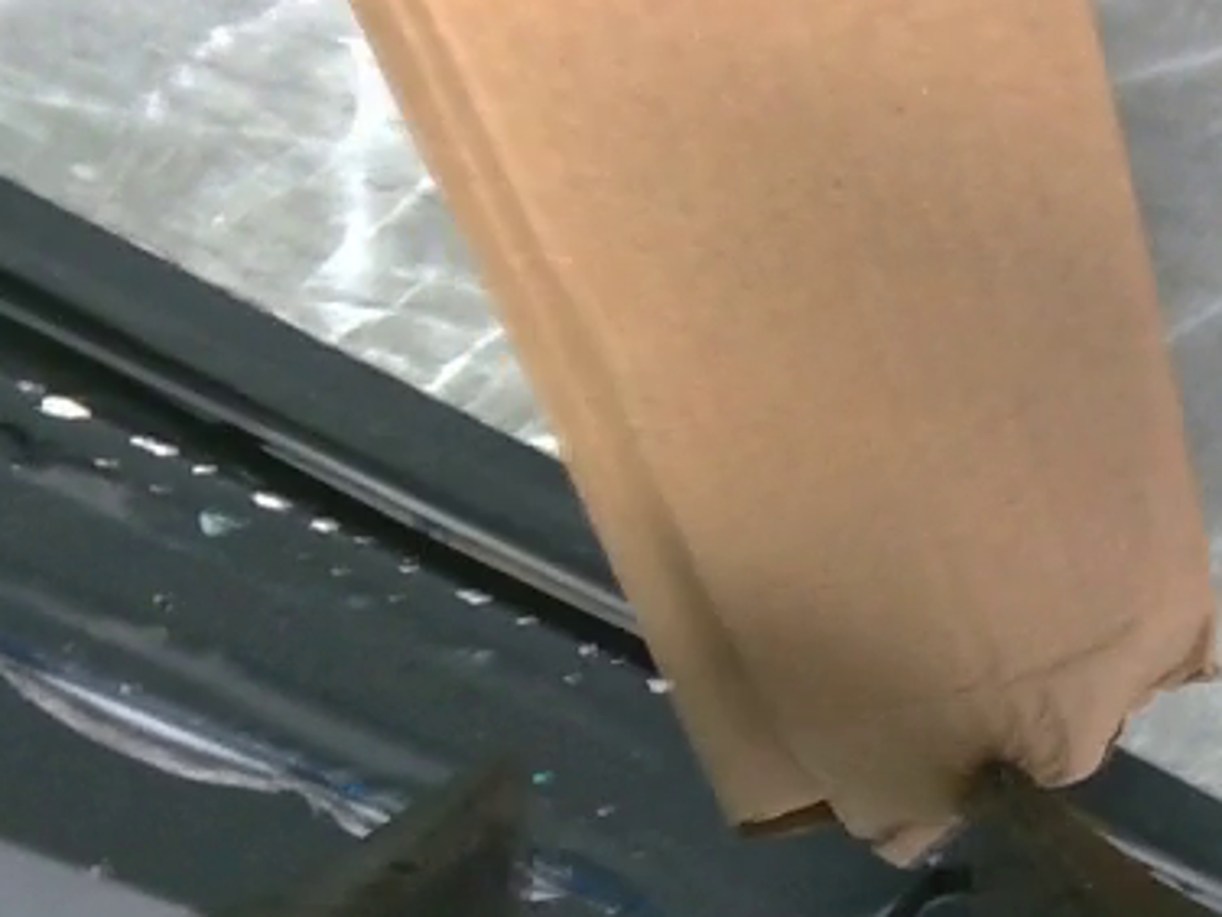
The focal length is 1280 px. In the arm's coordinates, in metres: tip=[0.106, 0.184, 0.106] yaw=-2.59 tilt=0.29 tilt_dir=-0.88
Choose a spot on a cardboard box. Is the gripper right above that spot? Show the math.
Cardboard box: at (771, 134)
Where the gripper would land: (746, 789)
Offset right in the image ≈ 0.004 m
Offset up in the image ≈ 0.073 m
Image right, in the arm's axes = (cos(yaw), sin(yaw)) = (cos(-2.59), sin(-2.59)) = (-0.852, -0.524)
Image up, in the arm's axes = (-sin(yaw), cos(yaw)) = (0.524, -0.852)
Move = offset right · image right + offset up · image up = 0.004 · (-0.852, -0.524) + 0.073 · (0.524, -0.852) = (0.035, -0.064) m
Target = tip + move = (0.106, 0.184) + (0.035, -0.064) = (0.141, 0.120) m
Length of the move = √(0.035² + (-0.064)²) = 0.073 m
Lined up (within 0.02 m)? 0.073 ≥ 0.02, so no
